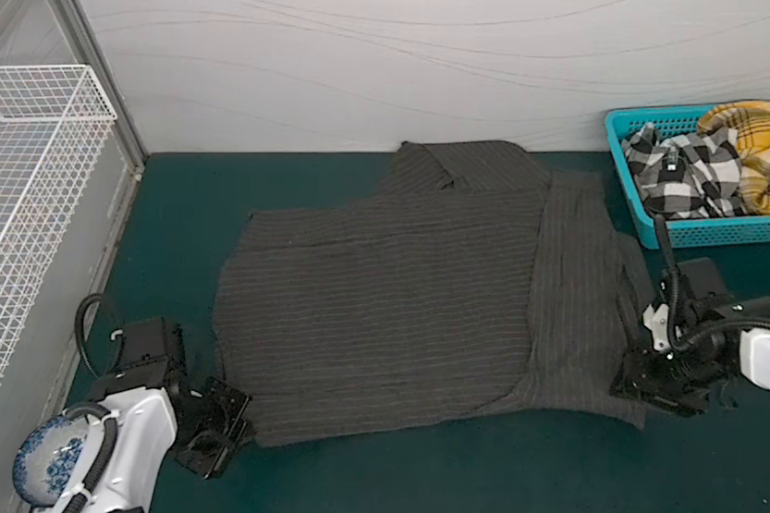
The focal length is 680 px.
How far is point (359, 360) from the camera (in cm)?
95.8
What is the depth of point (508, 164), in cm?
124.6
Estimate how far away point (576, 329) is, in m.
0.997
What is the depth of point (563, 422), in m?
0.932
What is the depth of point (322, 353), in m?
0.977
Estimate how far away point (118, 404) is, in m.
0.583
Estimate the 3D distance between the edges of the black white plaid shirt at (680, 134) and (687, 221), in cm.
16.3
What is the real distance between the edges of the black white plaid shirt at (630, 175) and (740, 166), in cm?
18.2
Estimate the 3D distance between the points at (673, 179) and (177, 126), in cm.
86.9
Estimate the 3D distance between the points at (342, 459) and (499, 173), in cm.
56.7
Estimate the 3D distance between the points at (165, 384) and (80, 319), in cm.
24.7
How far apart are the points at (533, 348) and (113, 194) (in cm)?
79.4
